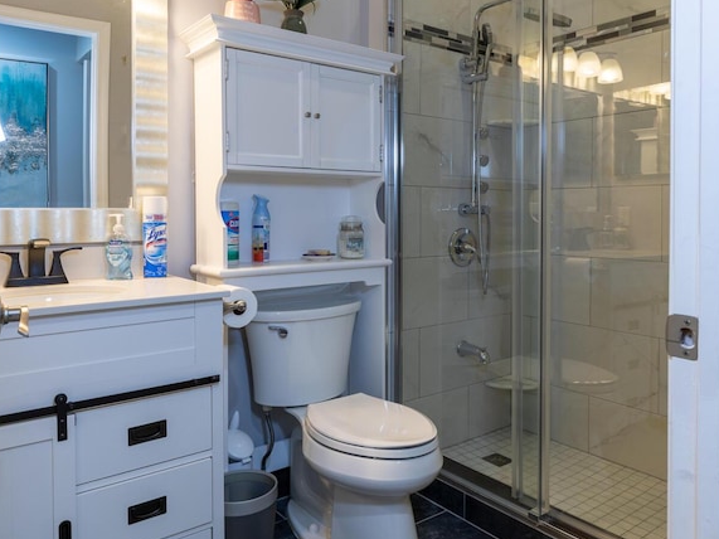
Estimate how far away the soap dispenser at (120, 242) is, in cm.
188.4
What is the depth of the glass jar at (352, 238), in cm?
235.7
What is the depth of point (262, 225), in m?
2.150
